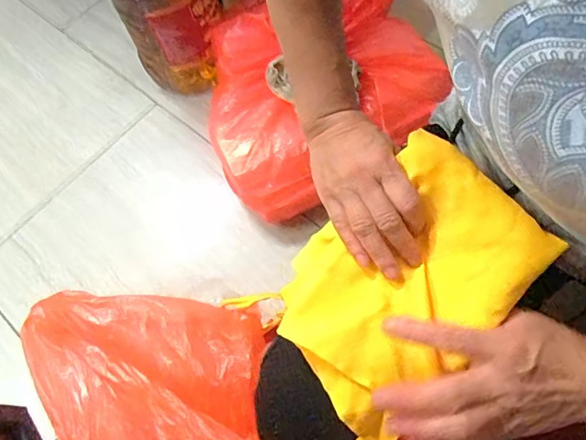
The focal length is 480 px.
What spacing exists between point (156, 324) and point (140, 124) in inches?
18.00

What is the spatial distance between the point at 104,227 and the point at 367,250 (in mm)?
589

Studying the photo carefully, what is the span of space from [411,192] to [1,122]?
84.6 cm

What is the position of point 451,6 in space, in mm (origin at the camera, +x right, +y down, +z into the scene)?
(76, -102, 218)

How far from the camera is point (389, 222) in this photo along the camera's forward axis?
371 mm

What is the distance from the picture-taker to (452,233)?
372 mm

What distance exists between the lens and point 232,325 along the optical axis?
54.7 centimetres

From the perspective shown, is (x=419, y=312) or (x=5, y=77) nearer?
(x=419, y=312)

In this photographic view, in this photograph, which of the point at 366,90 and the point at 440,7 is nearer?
the point at 440,7

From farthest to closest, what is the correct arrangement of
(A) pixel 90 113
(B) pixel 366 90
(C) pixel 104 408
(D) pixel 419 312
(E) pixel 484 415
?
1. (A) pixel 90 113
2. (B) pixel 366 90
3. (C) pixel 104 408
4. (D) pixel 419 312
5. (E) pixel 484 415

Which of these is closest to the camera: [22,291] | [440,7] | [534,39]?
[534,39]

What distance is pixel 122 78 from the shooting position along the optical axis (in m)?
0.93

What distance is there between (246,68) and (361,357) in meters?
0.51

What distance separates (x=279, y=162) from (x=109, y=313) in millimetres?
292

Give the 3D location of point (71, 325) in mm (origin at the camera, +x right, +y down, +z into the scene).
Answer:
(-247, 115, 558)

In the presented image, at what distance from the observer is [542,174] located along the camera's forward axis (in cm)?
22.9

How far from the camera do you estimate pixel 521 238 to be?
0.34m

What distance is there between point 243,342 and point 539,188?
1.219ft

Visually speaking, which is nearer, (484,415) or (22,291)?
(484,415)

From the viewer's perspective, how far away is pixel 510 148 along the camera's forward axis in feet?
0.77

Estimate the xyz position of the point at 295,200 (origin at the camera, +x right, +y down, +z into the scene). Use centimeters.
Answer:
(0.5, -3.1, 70.7)

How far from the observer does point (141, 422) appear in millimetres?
489

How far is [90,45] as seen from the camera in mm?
989
